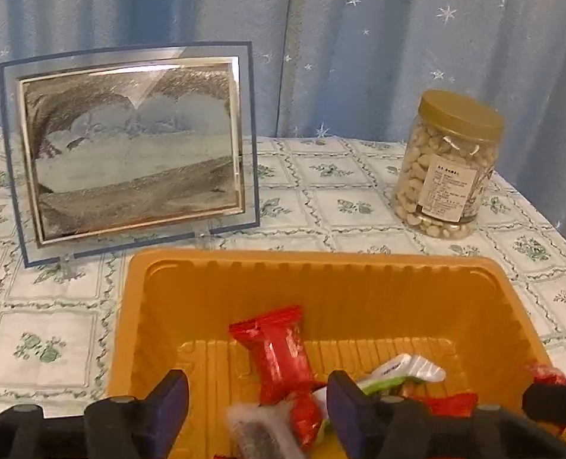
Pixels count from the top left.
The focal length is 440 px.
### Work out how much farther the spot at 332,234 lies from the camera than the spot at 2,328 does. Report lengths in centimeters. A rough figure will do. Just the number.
16

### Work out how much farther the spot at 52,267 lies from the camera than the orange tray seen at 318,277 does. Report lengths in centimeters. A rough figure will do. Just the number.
5

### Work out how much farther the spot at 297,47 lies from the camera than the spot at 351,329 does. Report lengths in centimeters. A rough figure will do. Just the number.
26

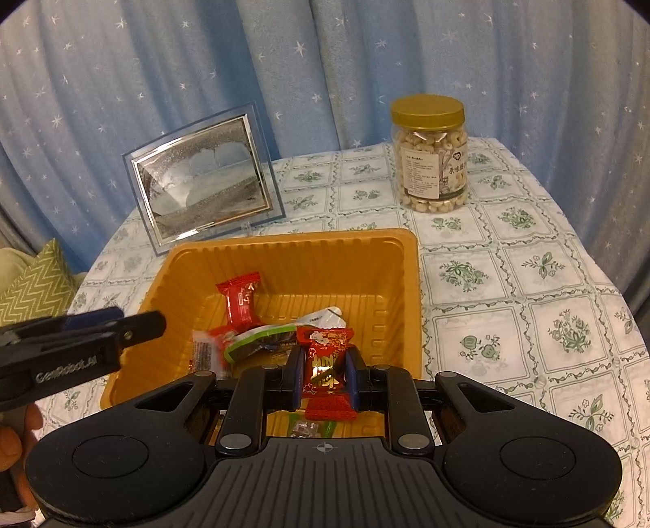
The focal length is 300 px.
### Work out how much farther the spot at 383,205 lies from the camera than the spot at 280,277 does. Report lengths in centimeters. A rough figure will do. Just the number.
9

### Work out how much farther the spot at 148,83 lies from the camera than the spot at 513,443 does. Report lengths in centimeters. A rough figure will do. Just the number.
42

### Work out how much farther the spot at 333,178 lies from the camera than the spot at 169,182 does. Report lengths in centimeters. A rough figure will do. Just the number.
10

